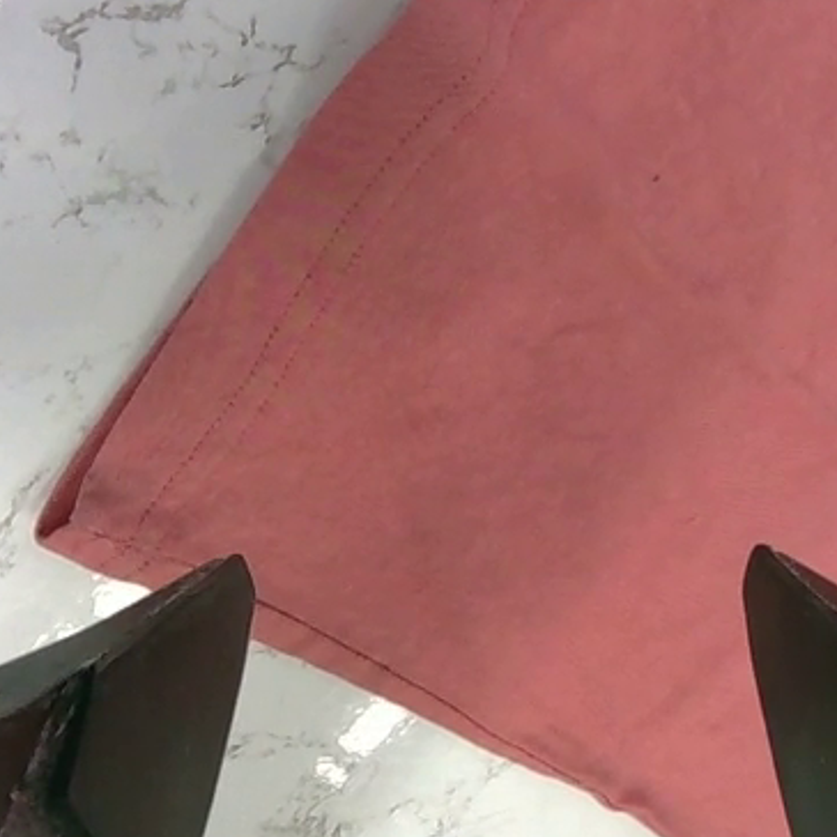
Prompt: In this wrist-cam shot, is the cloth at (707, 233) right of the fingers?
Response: Yes

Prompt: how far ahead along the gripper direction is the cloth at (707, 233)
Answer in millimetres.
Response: 104mm along the approach axis.

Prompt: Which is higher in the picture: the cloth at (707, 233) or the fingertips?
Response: In the picture, the cloth at (707, 233) appears higher than the fingertips.

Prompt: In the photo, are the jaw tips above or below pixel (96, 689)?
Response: The jaw tips appear above pixel (96, 689) in the photo.

